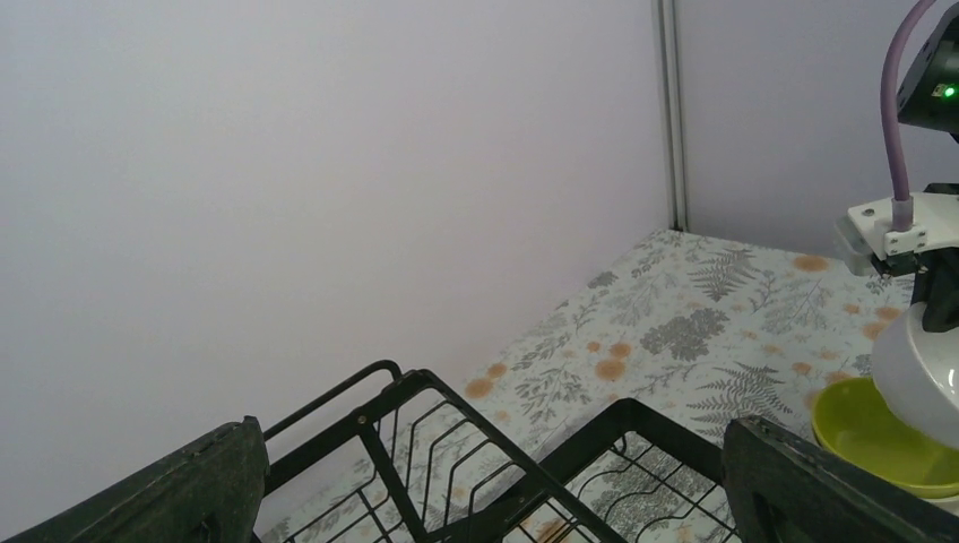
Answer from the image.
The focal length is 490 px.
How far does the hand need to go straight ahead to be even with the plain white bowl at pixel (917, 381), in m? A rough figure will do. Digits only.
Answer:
0.20
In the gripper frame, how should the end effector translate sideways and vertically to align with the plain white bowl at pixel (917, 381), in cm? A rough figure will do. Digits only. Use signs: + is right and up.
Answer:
[30, -14]
